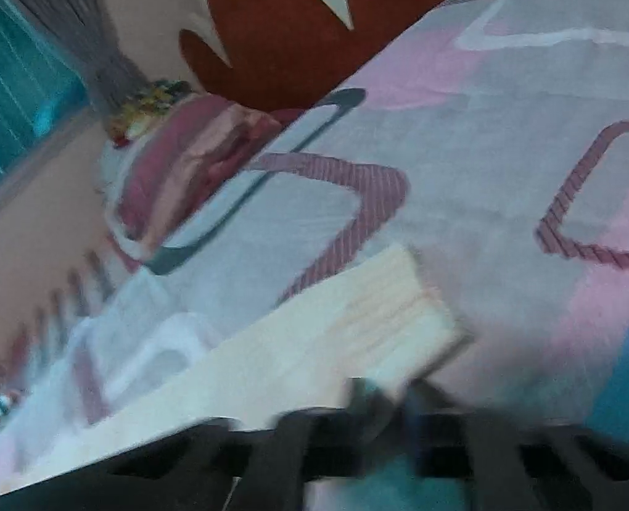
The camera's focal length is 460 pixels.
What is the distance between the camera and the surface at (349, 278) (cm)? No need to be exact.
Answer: About 23 cm.
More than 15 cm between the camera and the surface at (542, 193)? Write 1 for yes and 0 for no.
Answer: 1
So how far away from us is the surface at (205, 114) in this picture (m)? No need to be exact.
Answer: Somewhere near 1.20 m.
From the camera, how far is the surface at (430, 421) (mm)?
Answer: It's roughly 93 mm from the lens.
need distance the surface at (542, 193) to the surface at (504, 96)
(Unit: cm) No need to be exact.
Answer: About 12 cm.
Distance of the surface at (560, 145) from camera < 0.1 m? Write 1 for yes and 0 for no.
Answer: 0
